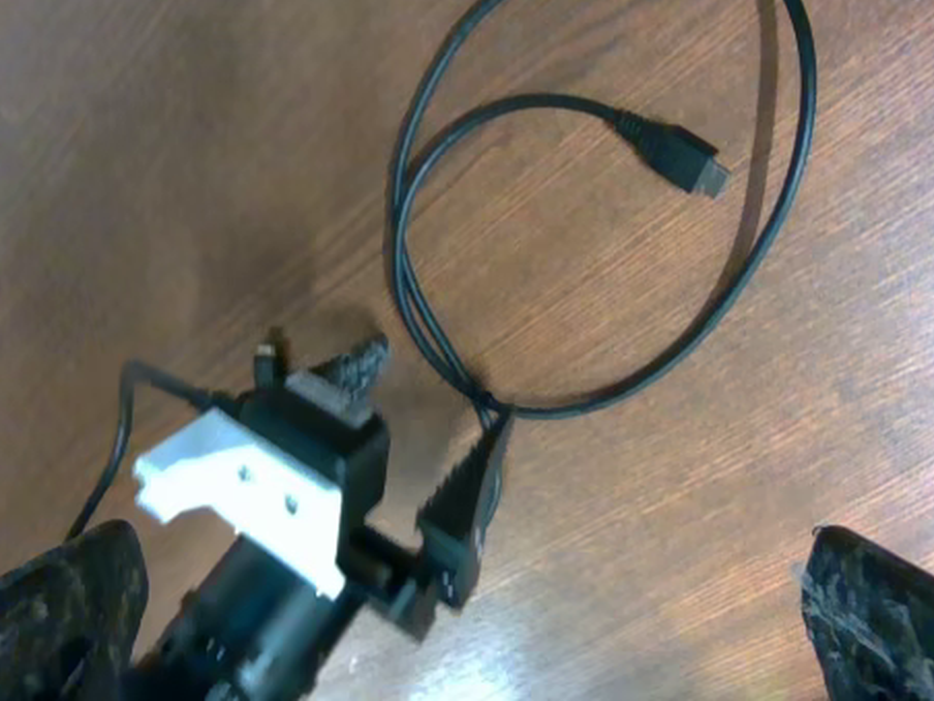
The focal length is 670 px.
State the lateral offset of the small plug at x=672, y=149 with respect to the gripper tips. [centimeters] Count left as positive. -> -8.1
If the hand keeps moving straight where it points, how far until the fingertips are level with the small plug at x=672, y=149 (centimeters)? -> 21.5
What's the end-effector-frame vertical offset between the gripper's line and the small plug at x=672, y=149 (centimeters)? Use signs: + is down. -> -2.2
